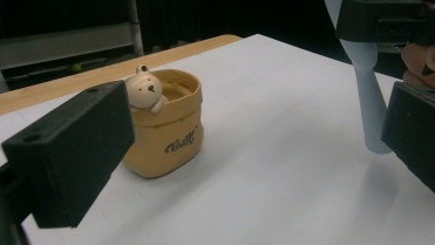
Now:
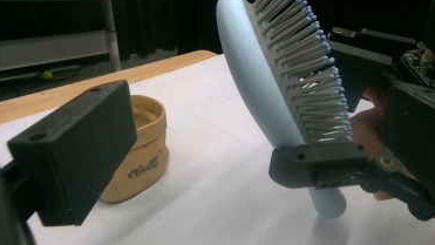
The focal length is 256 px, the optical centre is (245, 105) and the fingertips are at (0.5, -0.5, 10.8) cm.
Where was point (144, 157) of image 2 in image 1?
[180, 132]
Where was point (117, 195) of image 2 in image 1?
[154, 170]
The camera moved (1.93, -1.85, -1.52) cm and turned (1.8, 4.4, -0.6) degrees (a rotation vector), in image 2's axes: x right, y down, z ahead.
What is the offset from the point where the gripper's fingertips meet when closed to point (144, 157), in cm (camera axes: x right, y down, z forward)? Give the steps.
In image 1: (180, 132)
Lens distortion: small
Without the rotation = (180, 132) rotated by (-1.8, -4.4, 0.6) degrees = (158, 140)
Parallax in y = 140 - 157 = -17 px
Pixels from centre = 140 - 105 = 35 px
Depth = (focal length * move down - pixels from centre * move ahead) / parallax = (256 * (-1.85) - 35 * (-1.52)) / (-17) = (-473.6 - (-53.2)) / (-17) = -420.4 / (-17) = 24.7 cm
Right of the camera = (x - centre x) * depth / focal length = (144 - 245) * 24.7 / 256 = -9.7 cm
Down from the camera = (y - centre y) * depth / focal length = (157 - 105) * 24.7 / 256 = 5.0 cm
From the fingertips = (right, down, depth) - fingertips = (-9.7, 5.0, 24.7) - (0.5, -0.5, 10.8) = (-10.2, 5.5, 13.9) cm
Is that point where the fingertips would close? no
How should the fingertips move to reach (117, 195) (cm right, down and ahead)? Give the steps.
In image 1: (154, 170)
Lens distortion: small
Without the rotation = (154, 170) rotated by (-1.8, -4.4, 0.6) degrees = (130, 180)
Parallax in y = 180 - 195 = -15 px
Pixels from centre = 180 - 105 = 75 px
Depth = (focal length * move down - pixels from centre * move ahead) / parallax = (256 * (-1.85) - 75 * (-1.52)) / (-15) = (-473.6 - (-114)) / (-15) = -359.6 / (-15) = 24.0 cm
Right of the camera = (x - centre x) * depth / focal length = (117 - 245) * 24.0 / 256 = -12.0 cm
Down from the camera = (y - centre y) * depth / focal length = (195 - 105) * 24.0 / 256 = 8.4 cm
From the fingertips = (right, down, depth) - fingertips = (-12.0, 8.4, 24.0) - (0.5, -0.5, 10.8) = (-12.5, 8.9, 13.2) cm
Is that point where the fingertips would close? no
